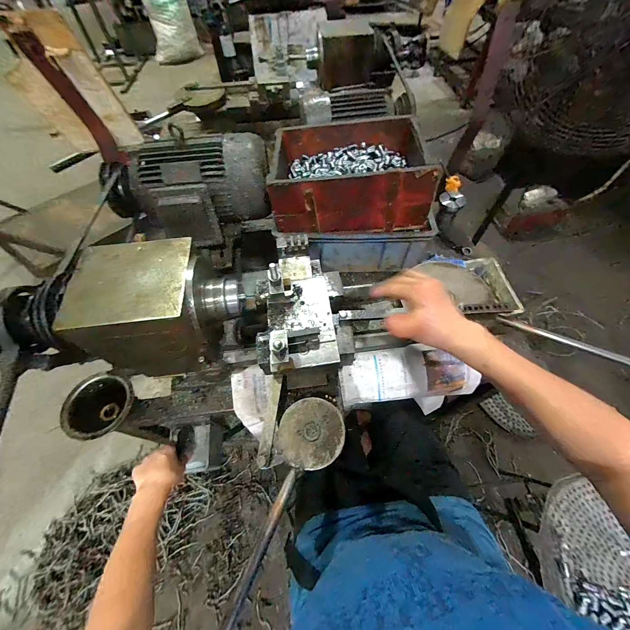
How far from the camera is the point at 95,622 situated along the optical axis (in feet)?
1.002

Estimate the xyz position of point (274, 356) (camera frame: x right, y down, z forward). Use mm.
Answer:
(-60, 61, 421)

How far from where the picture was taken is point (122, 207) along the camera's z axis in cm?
70.1

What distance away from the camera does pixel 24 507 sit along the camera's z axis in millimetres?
1103

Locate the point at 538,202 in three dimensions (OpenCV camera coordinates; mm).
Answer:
(1376, -690, 1746)

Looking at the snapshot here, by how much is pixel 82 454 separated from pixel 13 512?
252mm

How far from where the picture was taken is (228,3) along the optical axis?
1953 millimetres

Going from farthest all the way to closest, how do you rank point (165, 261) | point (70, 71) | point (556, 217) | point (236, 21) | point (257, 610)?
1. point (236, 21)
2. point (556, 217)
3. point (257, 610)
4. point (70, 71)
5. point (165, 261)

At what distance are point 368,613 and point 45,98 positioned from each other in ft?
3.660

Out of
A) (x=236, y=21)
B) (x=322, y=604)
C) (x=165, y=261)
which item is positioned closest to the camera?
(x=322, y=604)

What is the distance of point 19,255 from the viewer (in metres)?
1.411

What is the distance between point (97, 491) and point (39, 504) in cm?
29.9

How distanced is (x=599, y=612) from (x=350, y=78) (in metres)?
1.545

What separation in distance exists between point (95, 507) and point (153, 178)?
1.168 meters

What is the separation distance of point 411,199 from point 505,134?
7.217ft

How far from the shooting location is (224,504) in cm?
113.7

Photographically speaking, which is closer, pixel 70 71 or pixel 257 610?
pixel 70 71

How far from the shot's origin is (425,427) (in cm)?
64.8

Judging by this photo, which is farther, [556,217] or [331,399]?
[556,217]

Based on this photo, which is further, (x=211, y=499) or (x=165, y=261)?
(x=211, y=499)

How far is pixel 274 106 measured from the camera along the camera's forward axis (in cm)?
103.3

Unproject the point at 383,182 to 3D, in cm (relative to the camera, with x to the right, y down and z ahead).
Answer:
(14.1, -27.5, 59.0)

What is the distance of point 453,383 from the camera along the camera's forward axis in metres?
0.631
